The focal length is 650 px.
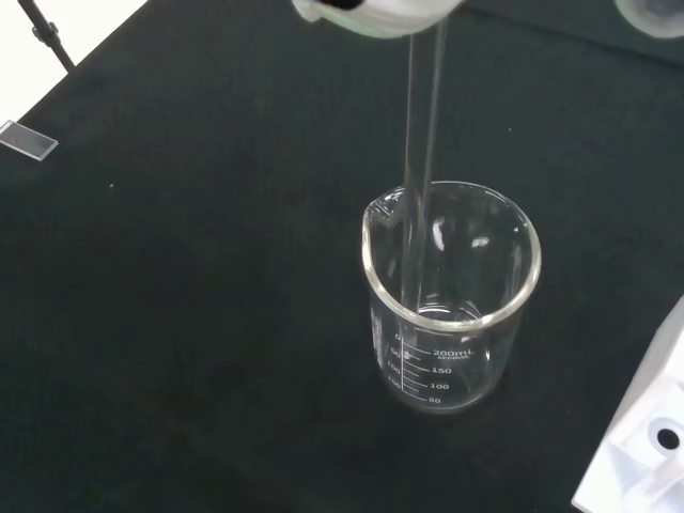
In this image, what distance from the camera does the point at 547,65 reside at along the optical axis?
17.53 inches

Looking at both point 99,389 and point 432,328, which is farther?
point 99,389

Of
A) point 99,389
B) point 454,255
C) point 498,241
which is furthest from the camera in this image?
point 99,389

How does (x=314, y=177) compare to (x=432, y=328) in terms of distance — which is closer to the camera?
(x=432, y=328)

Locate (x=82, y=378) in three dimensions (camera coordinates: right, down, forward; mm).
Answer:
(-134, 62, 336)

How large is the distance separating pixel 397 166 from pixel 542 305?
0.406 ft

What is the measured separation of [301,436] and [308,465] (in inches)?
0.55

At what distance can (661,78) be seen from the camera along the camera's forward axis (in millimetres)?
433

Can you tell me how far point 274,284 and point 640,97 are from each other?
0.266 meters

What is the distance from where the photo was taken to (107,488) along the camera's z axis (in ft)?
0.999

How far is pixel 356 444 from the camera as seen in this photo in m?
0.309

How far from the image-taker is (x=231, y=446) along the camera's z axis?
12.29 inches

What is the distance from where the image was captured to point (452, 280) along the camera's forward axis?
0.316 m

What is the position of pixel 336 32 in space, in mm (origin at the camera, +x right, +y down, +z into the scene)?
(-6, -164, 477)

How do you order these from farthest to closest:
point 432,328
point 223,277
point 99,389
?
1. point 223,277
2. point 99,389
3. point 432,328

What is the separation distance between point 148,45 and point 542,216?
30.6cm

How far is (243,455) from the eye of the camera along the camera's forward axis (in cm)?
30.9

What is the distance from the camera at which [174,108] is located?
1.451ft

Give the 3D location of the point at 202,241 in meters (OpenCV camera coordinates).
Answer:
(-0.083, -0.010, 0.380)

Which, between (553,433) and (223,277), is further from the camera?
(223,277)

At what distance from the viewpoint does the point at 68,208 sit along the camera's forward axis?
15.67 inches

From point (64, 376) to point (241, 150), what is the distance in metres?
0.171

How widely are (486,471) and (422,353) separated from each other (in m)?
0.079
